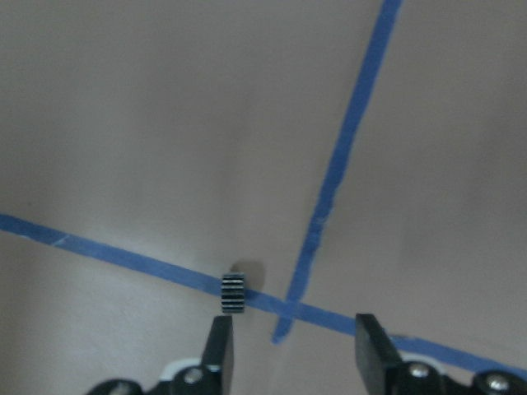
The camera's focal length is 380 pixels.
lateral correction for the small black toothed bearing gear:
left
vertical end effector jog to the small black toothed bearing gear in wrist frame (centimeters; positive means down):
-0.5
remaining stroke from the jaw tips to the small black toothed bearing gear (centimeters):
5.6
